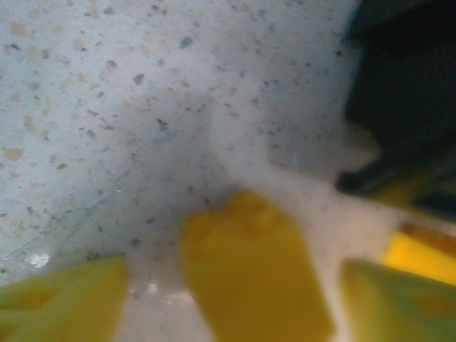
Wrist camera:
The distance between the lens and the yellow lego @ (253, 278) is 7.1 centimetres.
